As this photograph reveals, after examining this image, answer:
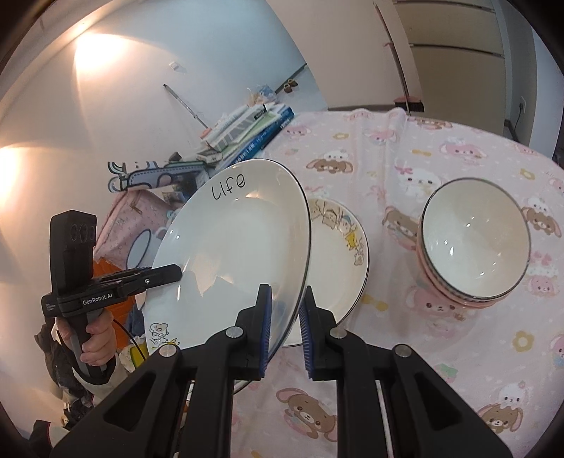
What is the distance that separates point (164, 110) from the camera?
1717 mm

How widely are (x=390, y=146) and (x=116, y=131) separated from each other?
2233 millimetres

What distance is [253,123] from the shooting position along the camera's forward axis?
52.6cm

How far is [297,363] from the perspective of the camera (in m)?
0.227

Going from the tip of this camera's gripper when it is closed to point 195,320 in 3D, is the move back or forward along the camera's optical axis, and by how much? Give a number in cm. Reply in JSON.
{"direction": "forward", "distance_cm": 4.1}

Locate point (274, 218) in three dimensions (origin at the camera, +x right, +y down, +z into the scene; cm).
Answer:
(-0.5, -1.3, 15.9)

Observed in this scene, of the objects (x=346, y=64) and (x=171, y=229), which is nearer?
(x=171, y=229)

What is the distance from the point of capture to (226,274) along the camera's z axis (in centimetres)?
17.5

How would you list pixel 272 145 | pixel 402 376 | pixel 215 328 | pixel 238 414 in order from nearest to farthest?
pixel 402 376, pixel 215 328, pixel 238 414, pixel 272 145

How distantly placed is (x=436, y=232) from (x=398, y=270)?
7.9cm

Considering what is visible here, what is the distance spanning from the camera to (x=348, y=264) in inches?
9.79

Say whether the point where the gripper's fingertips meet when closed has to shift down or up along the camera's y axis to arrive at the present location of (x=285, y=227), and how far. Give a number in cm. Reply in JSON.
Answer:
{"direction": "up", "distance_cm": 4.2}

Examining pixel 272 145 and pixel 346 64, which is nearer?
pixel 272 145

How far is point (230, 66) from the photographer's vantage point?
206.6 cm

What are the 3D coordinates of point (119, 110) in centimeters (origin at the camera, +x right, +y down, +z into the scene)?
(-154.6, -119.4, 137.6)

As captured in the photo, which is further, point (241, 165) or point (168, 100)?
point (168, 100)

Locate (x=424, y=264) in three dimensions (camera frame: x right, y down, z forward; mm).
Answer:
(124, 25, 157)

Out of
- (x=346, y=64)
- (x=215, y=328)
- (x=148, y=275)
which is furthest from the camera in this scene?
(x=346, y=64)

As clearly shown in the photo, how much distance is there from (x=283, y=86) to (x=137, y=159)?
2.317m

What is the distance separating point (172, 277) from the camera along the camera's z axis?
0.675 ft

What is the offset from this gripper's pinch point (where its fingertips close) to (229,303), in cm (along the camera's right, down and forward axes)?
(-4.1, 1.6, 3.0)

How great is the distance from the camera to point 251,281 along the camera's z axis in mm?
155

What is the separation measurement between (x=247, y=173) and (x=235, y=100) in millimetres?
2738

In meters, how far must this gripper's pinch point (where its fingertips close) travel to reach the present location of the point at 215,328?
0.069

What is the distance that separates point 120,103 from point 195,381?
7.841ft

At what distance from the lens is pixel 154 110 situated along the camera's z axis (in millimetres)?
1643

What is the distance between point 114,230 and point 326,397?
0.543 metres
